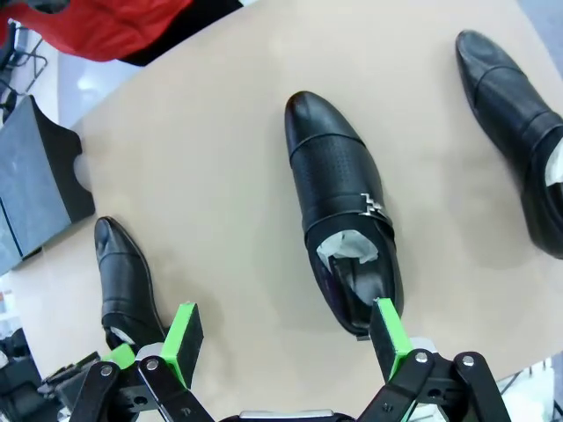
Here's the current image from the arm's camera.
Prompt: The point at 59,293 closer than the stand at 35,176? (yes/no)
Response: No.

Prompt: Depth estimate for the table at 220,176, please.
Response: 40.9 centimetres.

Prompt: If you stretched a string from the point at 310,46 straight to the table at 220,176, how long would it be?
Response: 20.7 centimetres.

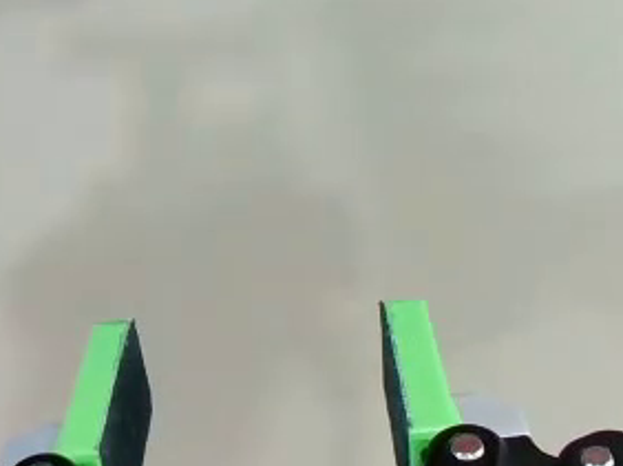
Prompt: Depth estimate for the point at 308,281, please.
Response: 35.1 centimetres.

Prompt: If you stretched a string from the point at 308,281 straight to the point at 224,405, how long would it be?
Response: 6.7 centimetres.

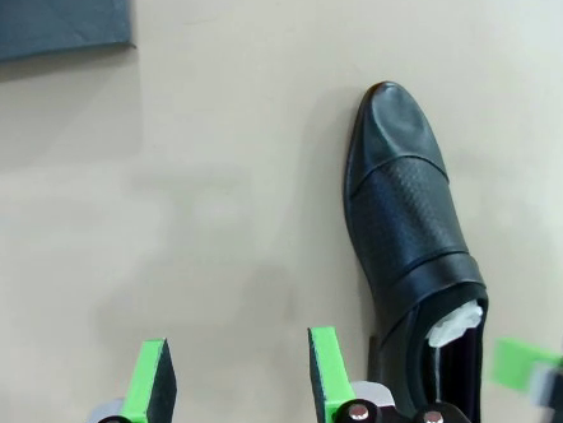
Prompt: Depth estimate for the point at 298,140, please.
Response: 35.2 centimetres.

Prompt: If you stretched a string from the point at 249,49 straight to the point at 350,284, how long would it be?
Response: 20.0 centimetres.

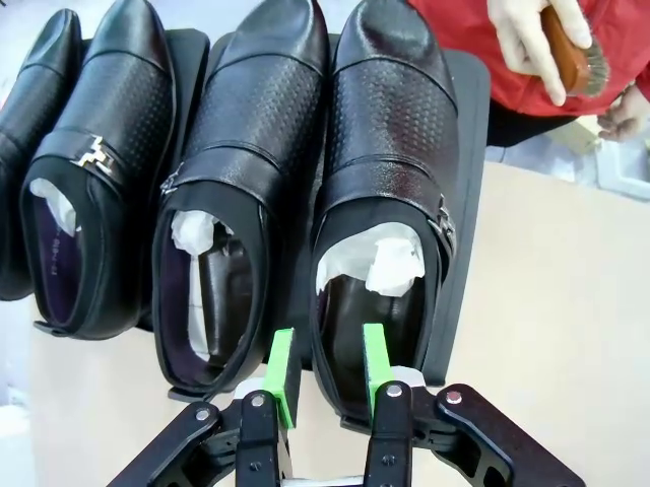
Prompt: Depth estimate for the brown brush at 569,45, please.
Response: 21.2 centimetres.

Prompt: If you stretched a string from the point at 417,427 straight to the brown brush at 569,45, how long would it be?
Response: 29.3 centimetres.

